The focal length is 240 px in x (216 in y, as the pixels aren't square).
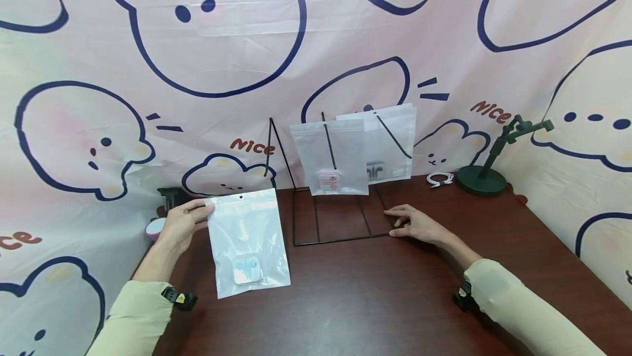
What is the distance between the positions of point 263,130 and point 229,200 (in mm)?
195

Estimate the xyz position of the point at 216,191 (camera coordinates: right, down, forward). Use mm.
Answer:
(-312, 42, 697)

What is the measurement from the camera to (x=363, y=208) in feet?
2.163

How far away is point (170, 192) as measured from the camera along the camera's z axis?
634 mm

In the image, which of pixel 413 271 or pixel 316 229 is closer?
pixel 413 271

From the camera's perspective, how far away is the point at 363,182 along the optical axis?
0.594m

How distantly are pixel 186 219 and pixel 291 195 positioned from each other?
0.995 ft

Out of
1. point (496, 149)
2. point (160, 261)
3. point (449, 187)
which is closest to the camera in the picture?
point (160, 261)

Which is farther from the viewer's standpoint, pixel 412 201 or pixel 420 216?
pixel 412 201

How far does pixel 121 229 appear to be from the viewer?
0.534 metres

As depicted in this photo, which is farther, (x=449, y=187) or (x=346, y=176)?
(x=449, y=187)

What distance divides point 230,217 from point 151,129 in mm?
281

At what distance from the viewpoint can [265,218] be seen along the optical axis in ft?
1.731

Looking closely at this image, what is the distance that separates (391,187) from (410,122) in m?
0.256

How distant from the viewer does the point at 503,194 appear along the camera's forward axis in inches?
25.56

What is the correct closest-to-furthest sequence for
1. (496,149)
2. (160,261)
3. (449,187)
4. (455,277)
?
(160,261) → (455,277) → (496,149) → (449,187)

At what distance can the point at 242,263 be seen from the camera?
507 mm

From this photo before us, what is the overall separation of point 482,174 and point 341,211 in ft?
1.388

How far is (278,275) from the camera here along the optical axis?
1.669 feet

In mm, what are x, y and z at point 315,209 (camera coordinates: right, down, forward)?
(-19, 96, 670)

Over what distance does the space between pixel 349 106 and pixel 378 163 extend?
17.1cm

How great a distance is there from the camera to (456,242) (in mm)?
466

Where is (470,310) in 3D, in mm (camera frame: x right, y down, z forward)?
(277, 274, 440)
